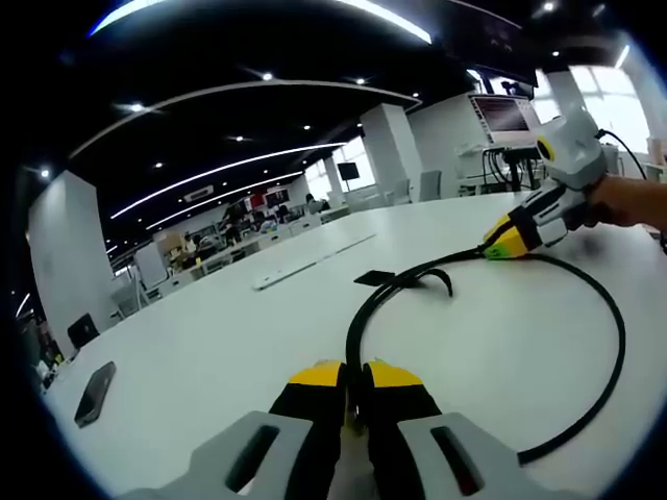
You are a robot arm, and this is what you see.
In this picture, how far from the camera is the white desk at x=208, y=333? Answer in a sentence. The white desk at x=208, y=333 appears at a camera distance of 9.6 inches.
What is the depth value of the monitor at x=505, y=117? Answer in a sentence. The depth at the monitor at x=505, y=117 is 22.7 inches.
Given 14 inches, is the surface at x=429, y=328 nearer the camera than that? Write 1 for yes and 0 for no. 1
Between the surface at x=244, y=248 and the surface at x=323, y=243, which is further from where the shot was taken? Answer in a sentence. Of the two, the surface at x=323, y=243 and the surface at x=244, y=248, the farther is the surface at x=244, y=248.
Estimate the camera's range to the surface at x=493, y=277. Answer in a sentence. The distance from the camera to the surface at x=493, y=277 is 7.1 inches.
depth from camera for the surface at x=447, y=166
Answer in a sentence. In camera coordinates, the surface at x=447, y=166 has a depth of 178.4 inches.
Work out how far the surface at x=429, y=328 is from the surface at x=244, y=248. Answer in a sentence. A string stretched from the surface at x=429, y=328 to the surface at x=244, y=248 would measure 99.6 inches.
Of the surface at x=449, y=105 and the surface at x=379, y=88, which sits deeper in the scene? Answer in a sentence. Of the pair the surface at x=449, y=105 and the surface at x=379, y=88, the one farther out is the surface at x=449, y=105.
